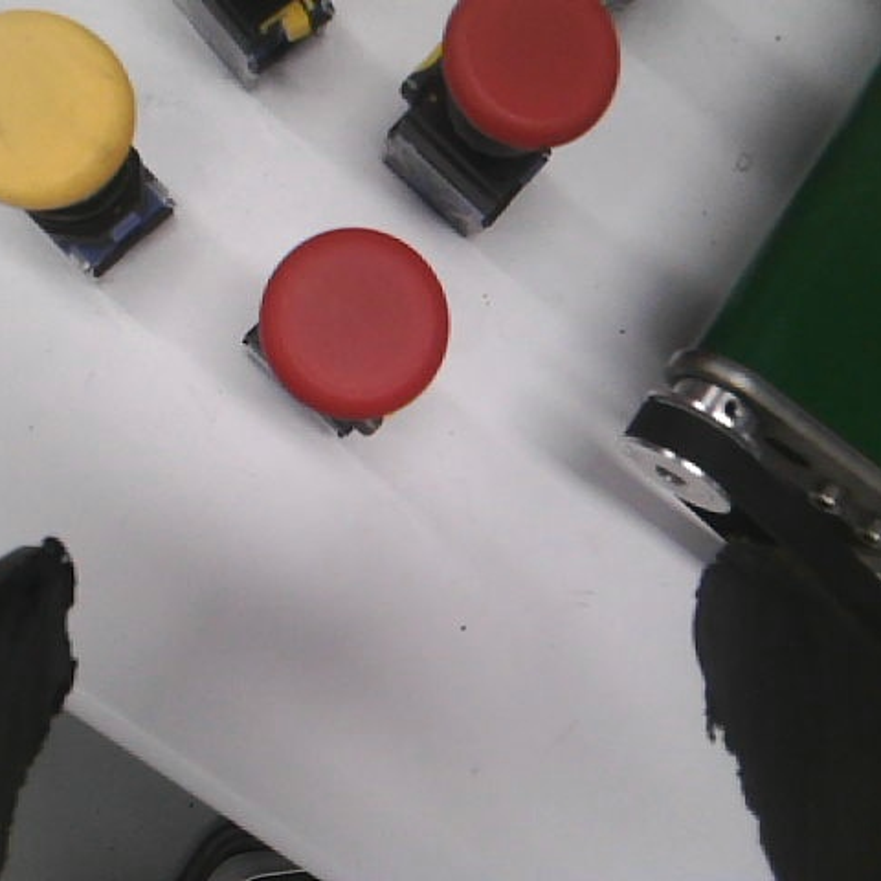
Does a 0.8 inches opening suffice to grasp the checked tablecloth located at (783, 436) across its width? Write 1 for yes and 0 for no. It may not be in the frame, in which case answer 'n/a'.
n/a
